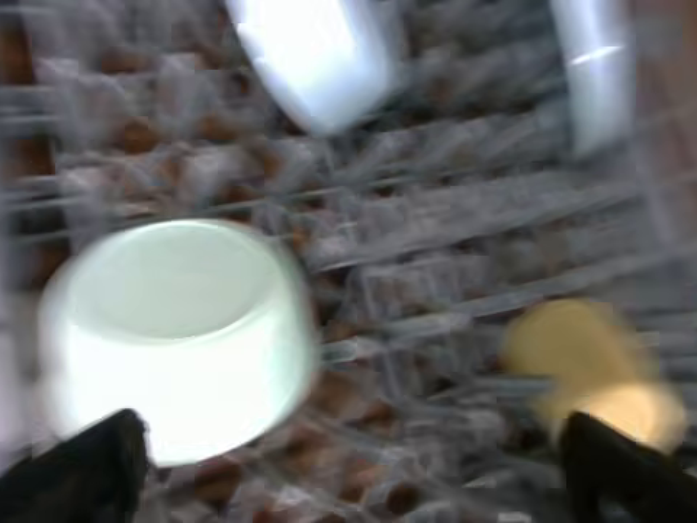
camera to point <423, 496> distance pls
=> Depth: 12.0 inches.
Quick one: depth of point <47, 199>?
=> Depth: 10.5 inches.
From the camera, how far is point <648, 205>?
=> Somewhere near 15.2 inches.
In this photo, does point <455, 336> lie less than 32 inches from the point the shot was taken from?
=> Yes.
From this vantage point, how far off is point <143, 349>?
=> It's 6.6 inches away.
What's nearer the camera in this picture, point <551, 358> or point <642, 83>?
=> Should be point <551, 358>.
